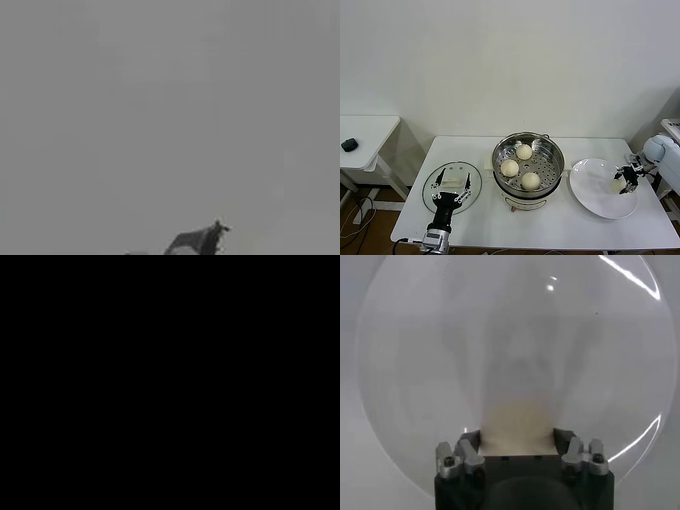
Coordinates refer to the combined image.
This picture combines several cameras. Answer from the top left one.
Which is closer to where the photo was taken from, point (19,159) or point (330,233)?
1. point (19,159)
2. point (330,233)
2.
What's the depth of point (110,64) in this frame?
1. 181 millimeters
2. 672 millimeters
3. 348 millimeters
4. 1297 millimeters
2.
Distance of point (226,198) from the lens?
1. 647 millimeters
2. 342 millimeters
1.
Estimate the camera's range to point (339,94).
1. 602 millimeters
2. 279 millimeters
1.
Along the viewing direction, how far away is point (150,169)?
1. 6727 millimeters
2. 1444 millimeters
3. 669 millimeters
4. 3117 millimeters
3.
